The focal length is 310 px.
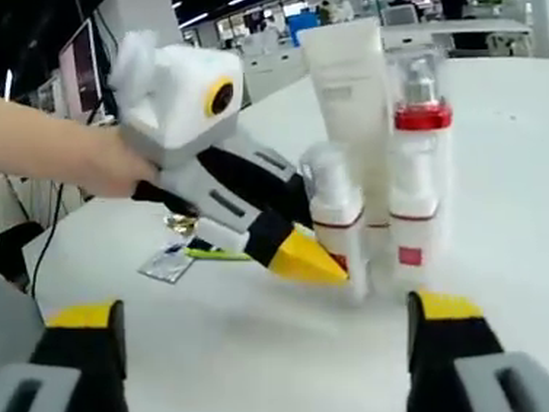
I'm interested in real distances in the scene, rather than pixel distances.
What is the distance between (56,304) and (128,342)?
0.149 meters

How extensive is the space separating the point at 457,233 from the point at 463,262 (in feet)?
0.120

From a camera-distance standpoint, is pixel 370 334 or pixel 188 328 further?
pixel 188 328

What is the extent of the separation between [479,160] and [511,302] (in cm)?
21.4

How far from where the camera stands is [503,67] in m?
0.613

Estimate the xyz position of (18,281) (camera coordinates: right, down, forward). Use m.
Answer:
(-1.037, 0.360, 0.903)

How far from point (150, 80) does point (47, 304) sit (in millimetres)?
326

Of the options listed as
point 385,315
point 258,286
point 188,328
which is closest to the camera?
point 385,315

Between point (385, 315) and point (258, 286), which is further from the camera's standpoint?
point (258, 286)

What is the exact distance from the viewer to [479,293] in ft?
0.595

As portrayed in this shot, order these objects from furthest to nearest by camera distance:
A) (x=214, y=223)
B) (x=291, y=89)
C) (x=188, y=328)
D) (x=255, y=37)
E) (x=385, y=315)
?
1. (x=255, y=37)
2. (x=291, y=89)
3. (x=188, y=328)
4. (x=385, y=315)
5. (x=214, y=223)

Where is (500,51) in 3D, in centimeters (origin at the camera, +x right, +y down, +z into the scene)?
(240.5, -150.1, 224.4)

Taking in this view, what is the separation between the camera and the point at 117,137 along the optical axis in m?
0.188

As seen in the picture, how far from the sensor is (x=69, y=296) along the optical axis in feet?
0.993

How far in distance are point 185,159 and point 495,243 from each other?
254 mm

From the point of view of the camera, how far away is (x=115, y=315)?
0.303 feet

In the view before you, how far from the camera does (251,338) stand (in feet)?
0.706

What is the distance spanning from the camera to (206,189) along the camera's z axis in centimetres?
18.5

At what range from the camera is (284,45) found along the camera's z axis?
293.7cm

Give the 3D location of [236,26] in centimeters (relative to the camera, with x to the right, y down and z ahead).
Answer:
(-66.3, -314.5, 470.8)

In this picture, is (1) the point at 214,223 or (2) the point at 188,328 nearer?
(1) the point at 214,223

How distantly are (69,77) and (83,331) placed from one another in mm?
887

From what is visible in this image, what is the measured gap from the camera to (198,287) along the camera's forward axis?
0.277 metres
